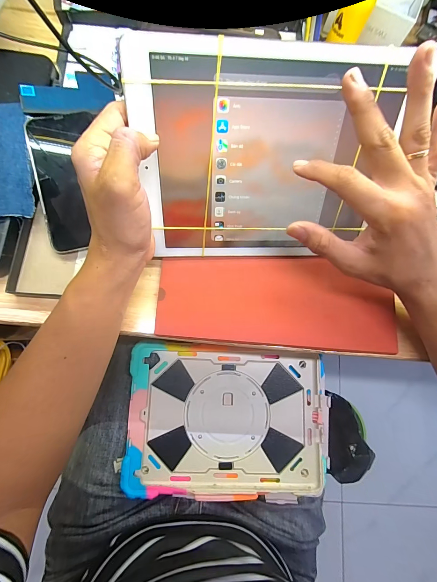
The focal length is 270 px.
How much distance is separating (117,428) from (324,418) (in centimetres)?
28.7

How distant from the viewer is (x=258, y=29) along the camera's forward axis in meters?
0.29

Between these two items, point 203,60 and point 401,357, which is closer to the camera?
point 203,60

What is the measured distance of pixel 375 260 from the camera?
22.0 centimetres

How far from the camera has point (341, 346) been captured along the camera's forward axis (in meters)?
0.28

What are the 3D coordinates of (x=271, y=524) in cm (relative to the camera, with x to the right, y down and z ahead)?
(7.0, 30.7, 35.5)

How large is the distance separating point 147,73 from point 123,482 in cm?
41.5

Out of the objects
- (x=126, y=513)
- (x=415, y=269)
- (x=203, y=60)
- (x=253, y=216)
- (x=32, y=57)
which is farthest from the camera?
(x=126, y=513)

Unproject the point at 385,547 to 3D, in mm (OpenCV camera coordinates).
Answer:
(513, 789, 833)

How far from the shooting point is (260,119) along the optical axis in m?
0.22

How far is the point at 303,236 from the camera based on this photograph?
230mm

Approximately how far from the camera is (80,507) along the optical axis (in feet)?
1.12

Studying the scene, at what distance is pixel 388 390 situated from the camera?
37.63 inches

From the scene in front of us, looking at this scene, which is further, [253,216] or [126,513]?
[126,513]

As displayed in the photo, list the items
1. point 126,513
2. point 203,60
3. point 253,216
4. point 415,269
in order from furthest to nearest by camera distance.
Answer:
point 126,513 → point 253,216 → point 415,269 → point 203,60

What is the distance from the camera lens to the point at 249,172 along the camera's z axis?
0.24 m

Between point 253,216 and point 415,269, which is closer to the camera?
point 415,269

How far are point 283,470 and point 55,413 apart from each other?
11.35 inches

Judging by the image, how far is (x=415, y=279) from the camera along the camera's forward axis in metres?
0.23

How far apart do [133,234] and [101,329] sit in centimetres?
8.5

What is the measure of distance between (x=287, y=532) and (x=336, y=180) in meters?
0.43

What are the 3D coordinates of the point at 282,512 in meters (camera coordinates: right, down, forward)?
(0.087, 0.298, 0.365)

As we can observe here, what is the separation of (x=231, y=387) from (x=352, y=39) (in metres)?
0.46
